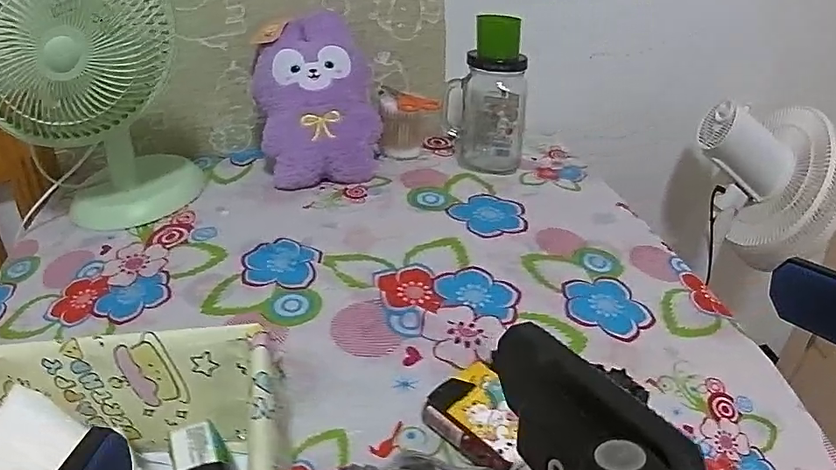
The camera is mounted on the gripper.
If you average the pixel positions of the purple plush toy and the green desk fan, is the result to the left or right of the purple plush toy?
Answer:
Left
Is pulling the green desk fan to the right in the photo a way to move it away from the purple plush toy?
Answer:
No
